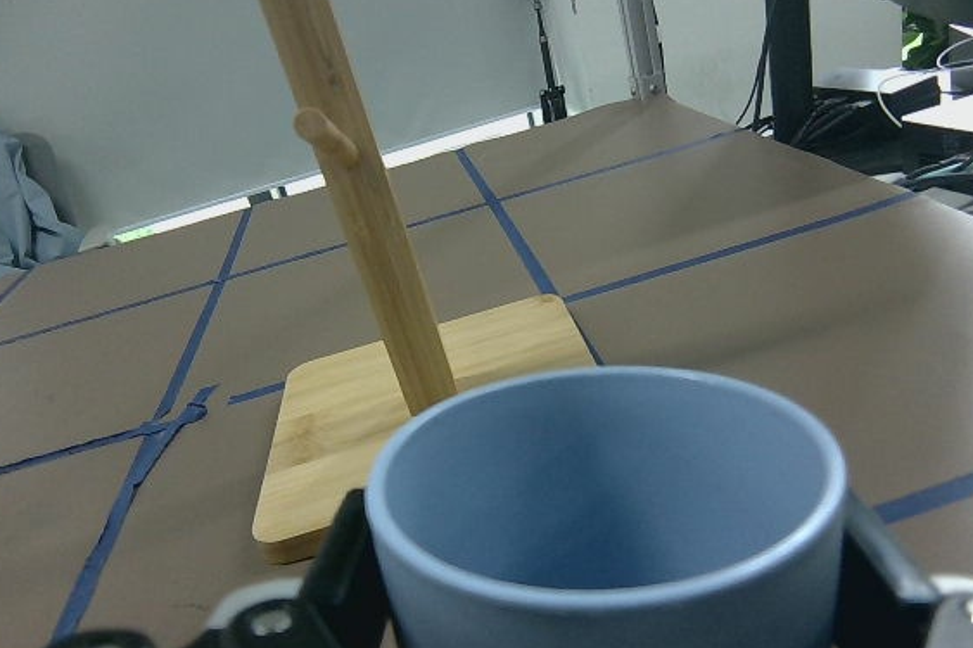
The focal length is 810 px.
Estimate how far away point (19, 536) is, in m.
0.387
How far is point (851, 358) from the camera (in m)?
0.359
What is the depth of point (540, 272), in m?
0.530
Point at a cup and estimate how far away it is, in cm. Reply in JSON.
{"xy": [609, 541], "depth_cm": 16.7}
